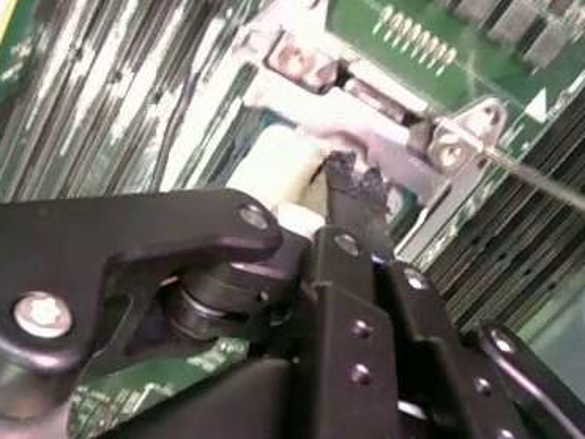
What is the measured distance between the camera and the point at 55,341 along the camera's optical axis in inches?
2.63

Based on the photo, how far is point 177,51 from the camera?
0.152 m

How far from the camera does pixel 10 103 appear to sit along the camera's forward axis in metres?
0.149

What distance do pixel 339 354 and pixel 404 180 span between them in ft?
0.291

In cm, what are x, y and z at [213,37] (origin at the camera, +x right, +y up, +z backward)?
(-1.9, 4.3, -15.1)

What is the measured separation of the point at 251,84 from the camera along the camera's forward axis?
15.4 centimetres

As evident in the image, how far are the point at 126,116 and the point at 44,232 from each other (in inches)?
3.23

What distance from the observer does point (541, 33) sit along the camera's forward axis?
14.9 cm

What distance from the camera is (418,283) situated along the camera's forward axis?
0.124 meters

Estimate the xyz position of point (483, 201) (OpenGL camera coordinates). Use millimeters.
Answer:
(53, 5, -175)

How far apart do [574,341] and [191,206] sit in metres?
0.137

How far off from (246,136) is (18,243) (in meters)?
0.088

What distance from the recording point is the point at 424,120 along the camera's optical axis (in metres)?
0.161

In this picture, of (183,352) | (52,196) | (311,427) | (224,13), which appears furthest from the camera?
(52,196)

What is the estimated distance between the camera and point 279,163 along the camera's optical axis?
0.160m

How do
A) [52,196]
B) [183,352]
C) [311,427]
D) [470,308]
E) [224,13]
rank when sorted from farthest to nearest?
[470,308], [52,196], [224,13], [183,352], [311,427]

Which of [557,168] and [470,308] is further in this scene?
[470,308]

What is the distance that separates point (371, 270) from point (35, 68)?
3.75 inches

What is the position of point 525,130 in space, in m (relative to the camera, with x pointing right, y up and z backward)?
(0.061, 0.023, -0.166)

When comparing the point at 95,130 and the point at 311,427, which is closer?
the point at 311,427

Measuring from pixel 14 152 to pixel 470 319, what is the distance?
0.139m

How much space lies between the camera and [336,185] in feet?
0.492

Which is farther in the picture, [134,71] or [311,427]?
[134,71]
